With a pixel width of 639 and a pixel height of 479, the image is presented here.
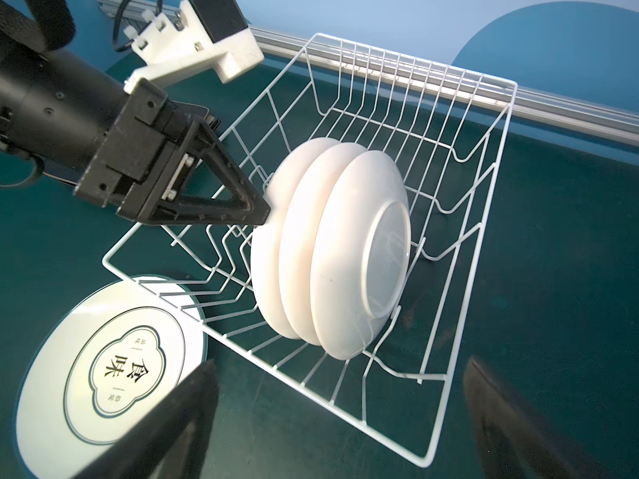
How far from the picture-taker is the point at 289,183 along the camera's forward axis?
222mm

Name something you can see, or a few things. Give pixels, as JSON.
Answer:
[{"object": "white wire dish rack", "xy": [404, 60]}]

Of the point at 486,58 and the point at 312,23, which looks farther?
the point at 312,23

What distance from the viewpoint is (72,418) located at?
12.85 inches

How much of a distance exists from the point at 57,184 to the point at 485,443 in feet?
2.17

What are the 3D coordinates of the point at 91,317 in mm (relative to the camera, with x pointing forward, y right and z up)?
(364, -285, -90)

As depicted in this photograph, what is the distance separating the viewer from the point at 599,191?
15.73 inches

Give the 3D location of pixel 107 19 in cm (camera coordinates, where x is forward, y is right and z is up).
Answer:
(65.1, -51.9, 50.6)

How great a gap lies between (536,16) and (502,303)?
38.1 cm

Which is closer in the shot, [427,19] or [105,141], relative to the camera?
[105,141]

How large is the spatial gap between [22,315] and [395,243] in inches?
19.29

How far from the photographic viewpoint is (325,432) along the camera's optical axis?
30.4cm

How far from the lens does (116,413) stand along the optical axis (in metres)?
0.32

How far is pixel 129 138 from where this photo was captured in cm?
14.2

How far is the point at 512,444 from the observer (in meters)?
0.07

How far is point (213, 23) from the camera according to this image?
6.57 inches

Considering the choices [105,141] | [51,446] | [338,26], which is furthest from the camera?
[338,26]

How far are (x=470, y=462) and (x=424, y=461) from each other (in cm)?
13.8
